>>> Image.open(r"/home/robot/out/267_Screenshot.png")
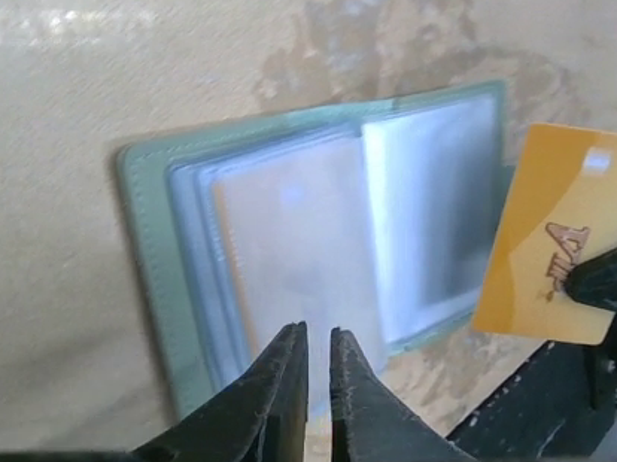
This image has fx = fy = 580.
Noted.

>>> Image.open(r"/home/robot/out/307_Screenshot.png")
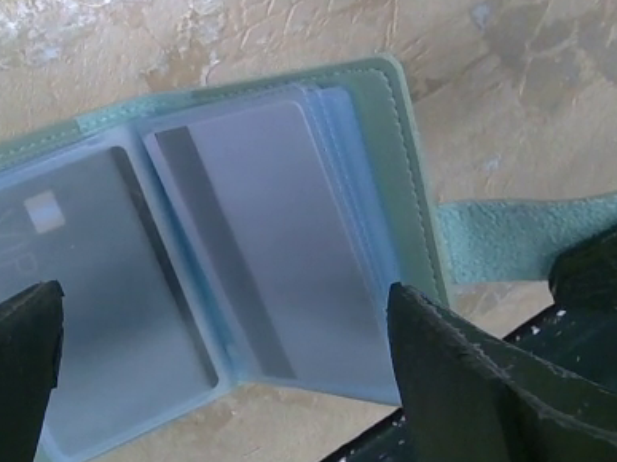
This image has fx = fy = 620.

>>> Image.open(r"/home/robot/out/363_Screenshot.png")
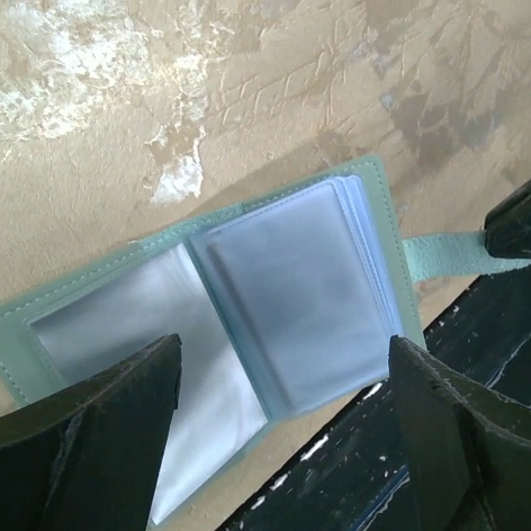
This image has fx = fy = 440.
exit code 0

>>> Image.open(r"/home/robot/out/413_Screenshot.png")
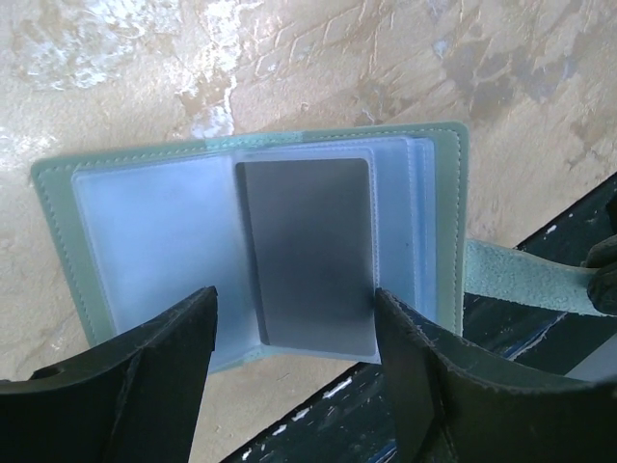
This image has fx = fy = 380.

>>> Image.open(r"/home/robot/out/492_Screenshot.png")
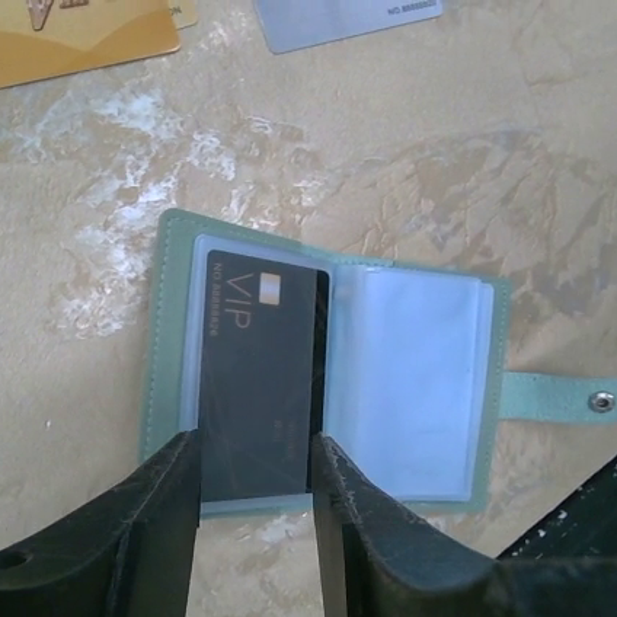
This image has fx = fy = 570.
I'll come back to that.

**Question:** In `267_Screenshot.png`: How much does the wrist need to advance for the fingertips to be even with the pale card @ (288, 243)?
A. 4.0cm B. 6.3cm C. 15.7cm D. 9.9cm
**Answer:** A

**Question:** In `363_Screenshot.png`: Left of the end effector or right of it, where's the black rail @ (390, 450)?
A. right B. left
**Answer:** A

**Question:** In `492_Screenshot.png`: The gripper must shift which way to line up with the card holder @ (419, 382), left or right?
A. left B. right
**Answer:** B

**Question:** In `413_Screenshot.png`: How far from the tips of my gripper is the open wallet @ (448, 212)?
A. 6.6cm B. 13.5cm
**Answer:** A

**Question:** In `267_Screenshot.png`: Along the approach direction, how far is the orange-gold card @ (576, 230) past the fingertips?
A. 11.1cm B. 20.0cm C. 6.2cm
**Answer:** C

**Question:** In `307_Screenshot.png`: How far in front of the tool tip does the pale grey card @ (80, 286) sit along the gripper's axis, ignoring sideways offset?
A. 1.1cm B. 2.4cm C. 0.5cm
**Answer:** B

